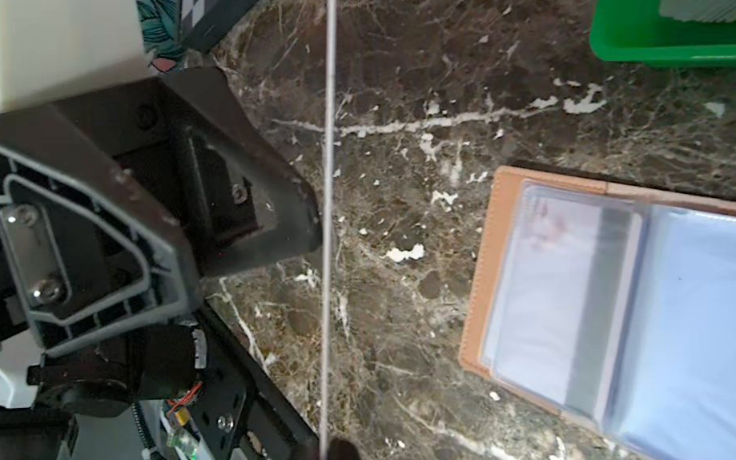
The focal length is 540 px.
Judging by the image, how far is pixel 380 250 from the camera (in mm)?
373

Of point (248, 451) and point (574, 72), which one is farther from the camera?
point (248, 451)

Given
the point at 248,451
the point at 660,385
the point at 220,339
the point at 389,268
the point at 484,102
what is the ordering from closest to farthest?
the point at 660,385 → the point at 484,102 → the point at 389,268 → the point at 248,451 → the point at 220,339

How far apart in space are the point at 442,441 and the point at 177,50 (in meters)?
0.603

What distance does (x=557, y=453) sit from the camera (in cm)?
27.4

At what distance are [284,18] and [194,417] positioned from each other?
1.182 ft

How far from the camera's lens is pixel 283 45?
0.500 meters

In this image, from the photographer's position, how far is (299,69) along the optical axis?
18.64 inches

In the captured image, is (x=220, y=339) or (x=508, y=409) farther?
(x=220, y=339)

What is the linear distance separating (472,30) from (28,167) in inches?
11.07

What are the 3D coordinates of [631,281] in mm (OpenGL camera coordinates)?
(112, -19, -248)

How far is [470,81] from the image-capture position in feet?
1.098

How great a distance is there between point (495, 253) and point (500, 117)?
2.96 inches

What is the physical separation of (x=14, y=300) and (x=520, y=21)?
11.21 inches

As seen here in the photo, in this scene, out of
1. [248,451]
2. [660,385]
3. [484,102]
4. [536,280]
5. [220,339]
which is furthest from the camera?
[220,339]

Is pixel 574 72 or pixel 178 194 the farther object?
pixel 574 72

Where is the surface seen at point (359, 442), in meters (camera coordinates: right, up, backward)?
(-0.008, -0.125, -0.365)

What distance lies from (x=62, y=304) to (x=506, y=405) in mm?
225

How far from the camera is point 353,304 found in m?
0.384

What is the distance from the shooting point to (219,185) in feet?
0.563

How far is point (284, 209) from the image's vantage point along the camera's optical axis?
0.425ft

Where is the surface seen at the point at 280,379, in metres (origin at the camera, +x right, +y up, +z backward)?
(-0.070, -0.106, -0.431)

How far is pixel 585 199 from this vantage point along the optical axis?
0.871 feet
